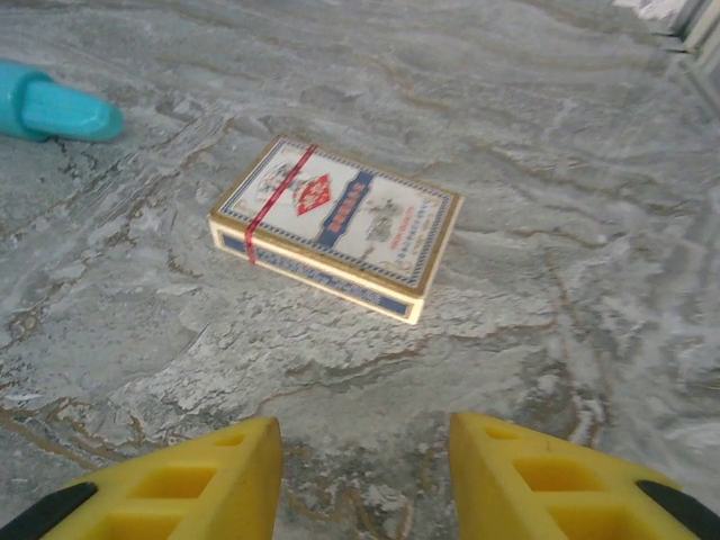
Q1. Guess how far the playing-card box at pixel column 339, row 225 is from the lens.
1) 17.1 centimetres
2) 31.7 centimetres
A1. 1

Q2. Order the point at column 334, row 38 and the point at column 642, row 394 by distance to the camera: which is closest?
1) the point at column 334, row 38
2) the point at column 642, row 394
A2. 2

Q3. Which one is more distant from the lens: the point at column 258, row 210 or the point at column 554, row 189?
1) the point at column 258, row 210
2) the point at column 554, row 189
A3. 2

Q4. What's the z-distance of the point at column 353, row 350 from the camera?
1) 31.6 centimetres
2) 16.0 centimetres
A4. 2

